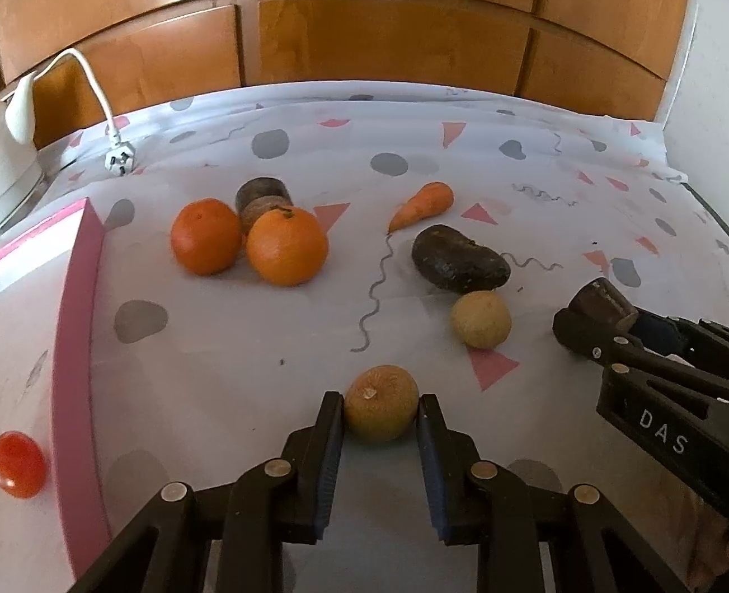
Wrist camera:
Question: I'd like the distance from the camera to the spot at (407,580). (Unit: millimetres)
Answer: 82

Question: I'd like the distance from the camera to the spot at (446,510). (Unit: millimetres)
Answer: 65

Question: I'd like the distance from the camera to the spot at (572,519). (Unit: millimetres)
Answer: 54

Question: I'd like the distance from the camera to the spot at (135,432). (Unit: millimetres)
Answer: 107

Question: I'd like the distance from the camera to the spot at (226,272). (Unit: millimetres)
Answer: 170

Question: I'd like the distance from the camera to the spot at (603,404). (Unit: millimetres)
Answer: 91

